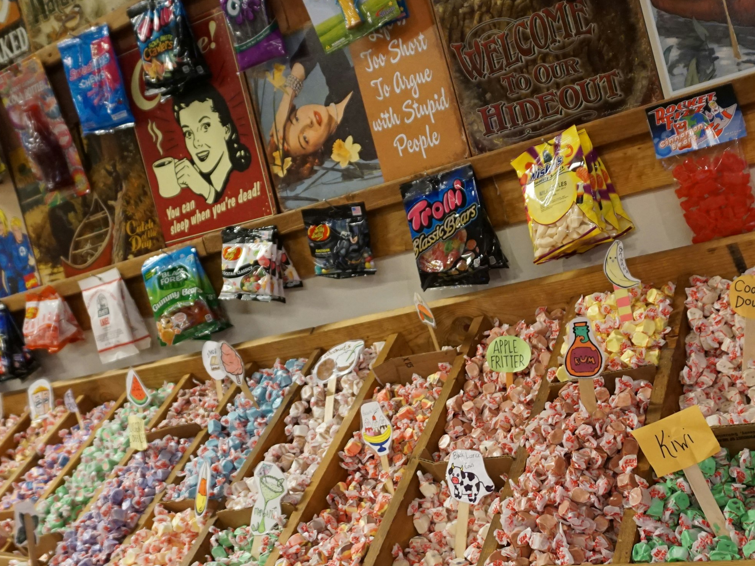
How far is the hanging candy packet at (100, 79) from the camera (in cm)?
313.7
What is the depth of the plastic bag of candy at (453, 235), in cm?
249.0
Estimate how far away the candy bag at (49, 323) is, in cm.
347.9
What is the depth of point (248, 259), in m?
2.893
